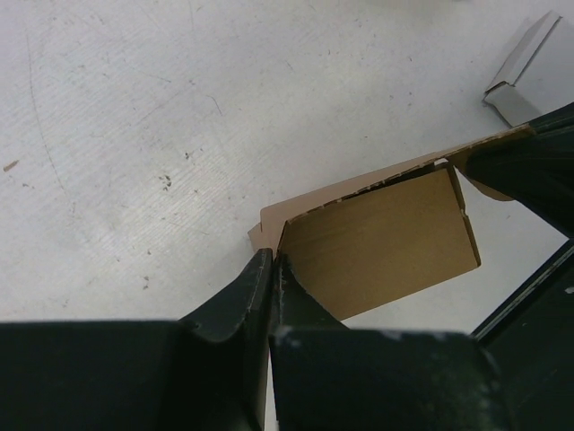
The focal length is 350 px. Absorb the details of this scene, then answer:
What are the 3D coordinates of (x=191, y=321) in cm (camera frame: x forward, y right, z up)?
(7.5, -2.0, -2.2)

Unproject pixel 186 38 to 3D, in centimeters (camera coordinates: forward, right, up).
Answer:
(27.4, -7.7, 14.2)

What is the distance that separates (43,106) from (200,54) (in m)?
0.123

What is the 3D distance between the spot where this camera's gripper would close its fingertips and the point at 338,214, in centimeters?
4.9

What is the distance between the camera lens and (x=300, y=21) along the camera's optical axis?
0.287m

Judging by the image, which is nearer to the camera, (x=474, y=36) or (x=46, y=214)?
(x=46, y=214)

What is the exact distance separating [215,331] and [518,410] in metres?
0.366

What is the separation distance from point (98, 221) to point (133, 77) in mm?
113

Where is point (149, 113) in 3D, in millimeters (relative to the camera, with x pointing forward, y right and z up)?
(270, -105, 81)

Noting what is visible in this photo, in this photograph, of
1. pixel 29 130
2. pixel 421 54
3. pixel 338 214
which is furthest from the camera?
pixel 421 54

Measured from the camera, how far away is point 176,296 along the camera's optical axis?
274 millimetres

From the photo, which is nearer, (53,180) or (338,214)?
(338,214)

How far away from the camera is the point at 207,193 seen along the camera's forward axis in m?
0.277

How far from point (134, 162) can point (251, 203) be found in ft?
0.309

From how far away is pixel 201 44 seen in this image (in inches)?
10.86

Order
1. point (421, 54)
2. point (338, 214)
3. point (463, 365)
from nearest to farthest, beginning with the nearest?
point (463, 365) → point (338, 214) → point (421, 54)

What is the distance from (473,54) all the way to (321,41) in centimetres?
13.8

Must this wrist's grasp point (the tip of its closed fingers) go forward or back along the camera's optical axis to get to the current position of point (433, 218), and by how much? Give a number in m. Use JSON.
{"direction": "forward", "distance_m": 0.038}

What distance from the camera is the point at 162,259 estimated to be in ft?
0.892

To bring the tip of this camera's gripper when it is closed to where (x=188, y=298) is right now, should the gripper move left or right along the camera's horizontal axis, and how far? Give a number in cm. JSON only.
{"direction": "left", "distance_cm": 7.0}

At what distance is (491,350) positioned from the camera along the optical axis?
0.313 meters

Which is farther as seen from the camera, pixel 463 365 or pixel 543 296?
pixel 543 296

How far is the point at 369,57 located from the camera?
11.63 inches

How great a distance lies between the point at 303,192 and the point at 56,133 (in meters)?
0.193

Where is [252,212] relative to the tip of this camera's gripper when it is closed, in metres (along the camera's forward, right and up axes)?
(0.132, -0.021, 0.023)

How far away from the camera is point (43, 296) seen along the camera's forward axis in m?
0.260

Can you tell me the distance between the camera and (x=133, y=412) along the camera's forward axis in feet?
0.096
